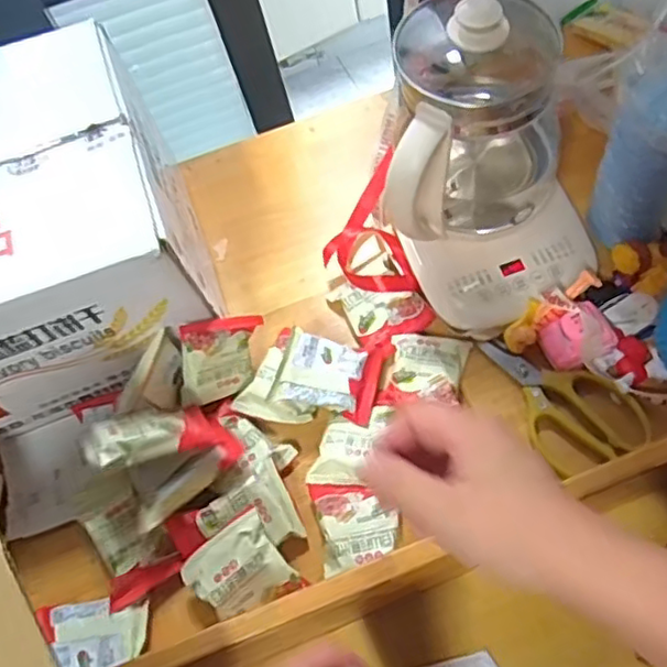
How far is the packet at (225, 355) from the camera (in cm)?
58.5
